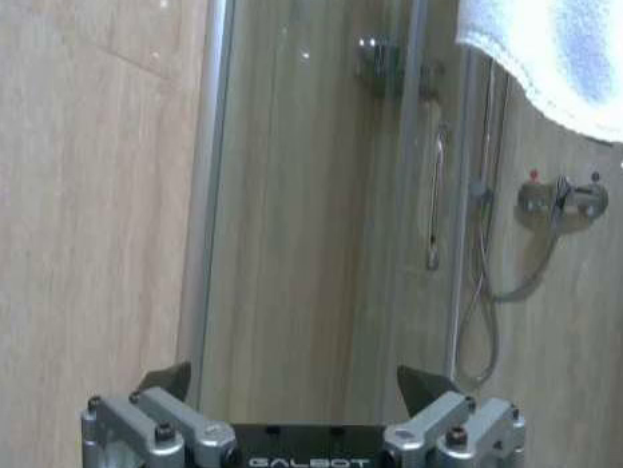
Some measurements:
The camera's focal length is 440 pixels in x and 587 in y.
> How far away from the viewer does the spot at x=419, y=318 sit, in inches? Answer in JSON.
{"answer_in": 25.1}
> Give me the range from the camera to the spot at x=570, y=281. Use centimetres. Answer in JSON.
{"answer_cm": 125.5}
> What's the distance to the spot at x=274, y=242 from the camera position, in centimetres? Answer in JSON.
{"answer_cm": 84.2}
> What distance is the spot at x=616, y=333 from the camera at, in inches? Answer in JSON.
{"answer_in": 46.7}
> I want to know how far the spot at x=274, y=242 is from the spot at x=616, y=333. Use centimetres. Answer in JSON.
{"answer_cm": 93.5}
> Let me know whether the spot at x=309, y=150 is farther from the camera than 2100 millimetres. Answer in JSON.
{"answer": false}
